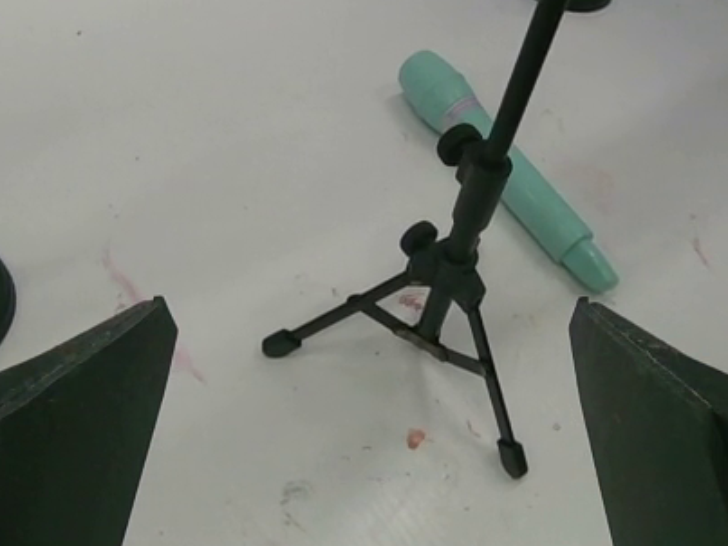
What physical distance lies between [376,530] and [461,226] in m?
0.17

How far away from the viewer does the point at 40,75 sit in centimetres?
53.6

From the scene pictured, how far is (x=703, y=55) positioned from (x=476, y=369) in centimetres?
47.0

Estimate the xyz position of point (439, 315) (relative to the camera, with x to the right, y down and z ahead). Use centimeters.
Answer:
(4.3, 2.4, 40.1)

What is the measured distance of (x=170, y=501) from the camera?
36.9 centimetres

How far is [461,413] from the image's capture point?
1.371 ft

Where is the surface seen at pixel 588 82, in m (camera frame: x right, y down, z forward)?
(0.203, -0.173, 0.622)

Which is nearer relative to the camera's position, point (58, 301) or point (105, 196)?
point (58, 301)

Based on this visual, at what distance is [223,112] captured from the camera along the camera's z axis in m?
0.54

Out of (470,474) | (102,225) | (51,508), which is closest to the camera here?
(51,508)

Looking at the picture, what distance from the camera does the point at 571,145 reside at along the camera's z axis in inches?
22.39

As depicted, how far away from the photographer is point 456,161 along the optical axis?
326mm

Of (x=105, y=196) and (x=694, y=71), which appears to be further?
(x=694, y=71)

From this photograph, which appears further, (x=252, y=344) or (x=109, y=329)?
(x=252, y=344)

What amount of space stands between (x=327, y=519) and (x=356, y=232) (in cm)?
19.2

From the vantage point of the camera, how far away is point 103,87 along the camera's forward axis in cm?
53.7

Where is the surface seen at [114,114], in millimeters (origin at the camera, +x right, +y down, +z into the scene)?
(-183, -117, 522)

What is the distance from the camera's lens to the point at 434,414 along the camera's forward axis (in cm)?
41.5

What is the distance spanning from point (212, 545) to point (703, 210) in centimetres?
43.1

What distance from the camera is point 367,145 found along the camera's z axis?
53.7 cm

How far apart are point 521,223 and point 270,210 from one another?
0.18 metres

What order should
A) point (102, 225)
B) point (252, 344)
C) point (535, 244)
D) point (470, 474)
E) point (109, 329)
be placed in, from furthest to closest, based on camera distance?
point (535, 244) > point (102, 225) > point (252, 344) > point (470, 474) > point (109, 329)

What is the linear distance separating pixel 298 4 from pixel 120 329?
0.56 m
